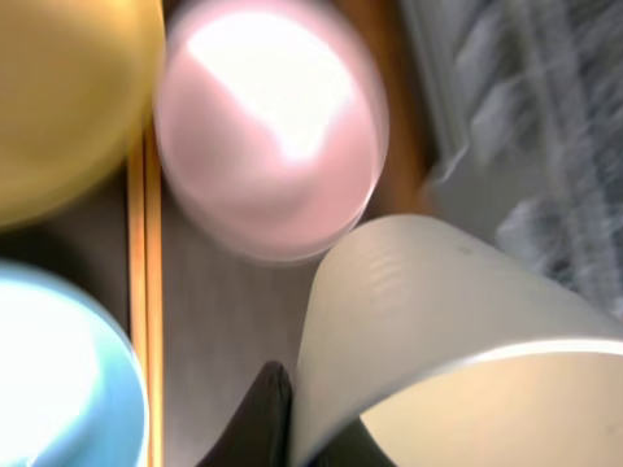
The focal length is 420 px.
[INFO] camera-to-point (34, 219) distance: 7 inches
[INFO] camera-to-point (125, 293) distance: 8 inches
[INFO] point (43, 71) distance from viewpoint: 8 inches
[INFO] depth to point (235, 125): 9 inches
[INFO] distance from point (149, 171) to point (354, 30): 7 inches
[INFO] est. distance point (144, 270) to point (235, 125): 4 inches
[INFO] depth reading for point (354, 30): 12 inches
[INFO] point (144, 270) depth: 8 inches
